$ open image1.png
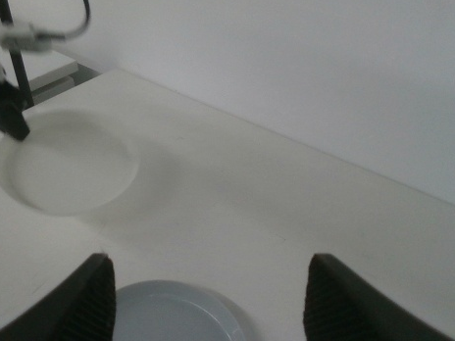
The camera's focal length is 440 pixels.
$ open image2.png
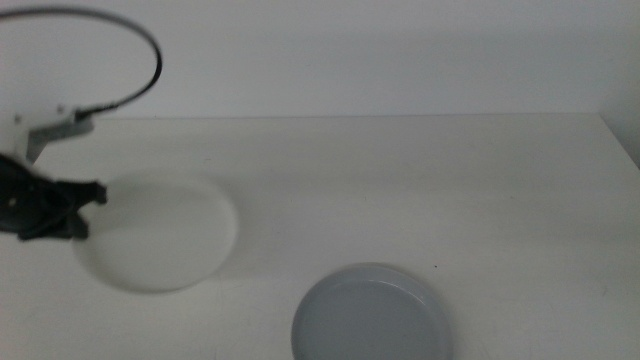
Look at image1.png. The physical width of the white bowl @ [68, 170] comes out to 17 centimeters.
